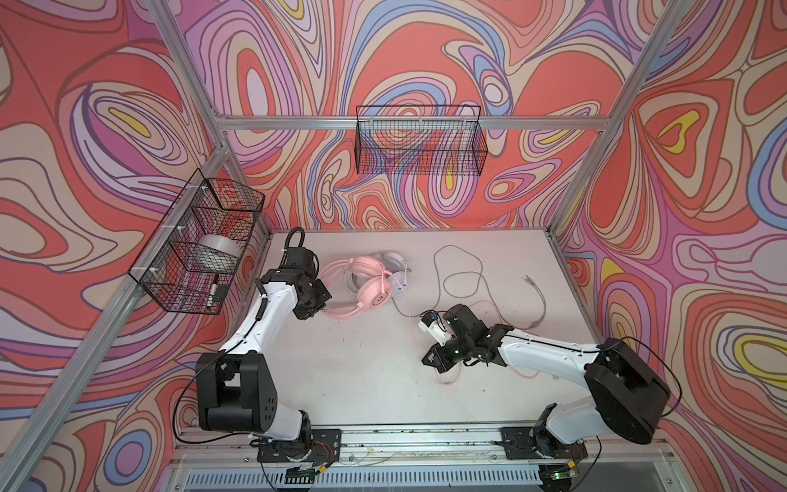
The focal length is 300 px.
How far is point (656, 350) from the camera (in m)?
0.775
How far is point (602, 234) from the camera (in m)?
0.986
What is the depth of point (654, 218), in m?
0.787
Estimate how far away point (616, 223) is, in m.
0.925
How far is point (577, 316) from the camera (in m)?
0.997
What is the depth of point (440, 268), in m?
1.121
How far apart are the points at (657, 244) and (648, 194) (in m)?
0.140
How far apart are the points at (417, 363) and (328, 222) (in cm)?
67.9
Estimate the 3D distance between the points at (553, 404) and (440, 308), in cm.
42.2
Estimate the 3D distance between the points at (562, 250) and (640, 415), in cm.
91.6
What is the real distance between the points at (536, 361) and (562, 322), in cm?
50.5
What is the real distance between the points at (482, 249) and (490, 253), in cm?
3.4
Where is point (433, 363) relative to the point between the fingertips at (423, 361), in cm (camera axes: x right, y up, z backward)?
2.2, 0.5, 3.3
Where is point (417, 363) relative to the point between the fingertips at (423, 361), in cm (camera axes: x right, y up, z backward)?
-1.4, -2.2, -4.6
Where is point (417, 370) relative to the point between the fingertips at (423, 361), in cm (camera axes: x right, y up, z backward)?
-1.6, -3.9, -3.4
